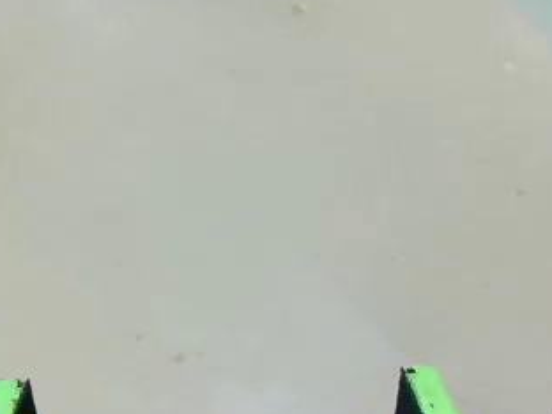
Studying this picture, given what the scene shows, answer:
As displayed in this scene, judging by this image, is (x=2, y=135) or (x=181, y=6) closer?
(x=2, y=135)

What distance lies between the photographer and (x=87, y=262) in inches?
14.27

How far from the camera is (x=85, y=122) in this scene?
1.369 feet

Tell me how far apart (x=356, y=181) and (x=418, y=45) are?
0.117m

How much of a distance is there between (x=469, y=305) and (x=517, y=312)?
1.05 inches

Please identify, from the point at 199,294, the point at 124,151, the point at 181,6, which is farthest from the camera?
the point at 181,6

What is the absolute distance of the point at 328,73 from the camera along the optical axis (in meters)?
0.416

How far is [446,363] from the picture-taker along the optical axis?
315 mm

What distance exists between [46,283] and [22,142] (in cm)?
11.4

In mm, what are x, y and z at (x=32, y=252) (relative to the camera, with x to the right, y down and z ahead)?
(-146, 27, 370)

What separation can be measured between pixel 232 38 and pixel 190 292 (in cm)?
19.1

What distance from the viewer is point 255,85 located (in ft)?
1.368

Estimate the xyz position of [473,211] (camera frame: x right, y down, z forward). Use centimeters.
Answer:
(11.2, 0.2, 35.6)

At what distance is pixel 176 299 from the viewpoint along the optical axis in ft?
1.136

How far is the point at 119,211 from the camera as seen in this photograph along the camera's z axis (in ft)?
1.241

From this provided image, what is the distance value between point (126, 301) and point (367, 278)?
0.132 meters

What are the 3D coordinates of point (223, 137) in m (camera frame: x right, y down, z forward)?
(-0.032, -0.043, 0.398)

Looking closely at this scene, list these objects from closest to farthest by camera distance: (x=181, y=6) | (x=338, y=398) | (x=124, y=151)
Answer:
(x=338, y=398) → (x=124, y=151) → (x=181, y=6)

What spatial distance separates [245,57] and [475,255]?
20.2 centimetres

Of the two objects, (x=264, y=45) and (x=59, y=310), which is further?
(x=264, y=45)

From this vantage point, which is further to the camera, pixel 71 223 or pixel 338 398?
pixel 71 223

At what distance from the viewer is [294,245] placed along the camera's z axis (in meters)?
0.356

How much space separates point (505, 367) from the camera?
1.018 feet
